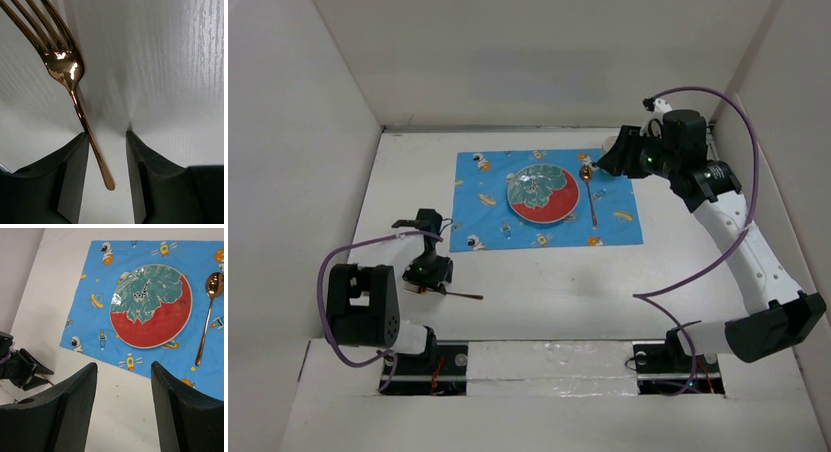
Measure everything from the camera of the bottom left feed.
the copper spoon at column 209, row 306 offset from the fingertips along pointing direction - 24 centimeters
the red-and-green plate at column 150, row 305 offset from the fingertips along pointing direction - 29 centimeters
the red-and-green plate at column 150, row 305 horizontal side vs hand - Right
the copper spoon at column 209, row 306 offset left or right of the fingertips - Right by 18 centimeters
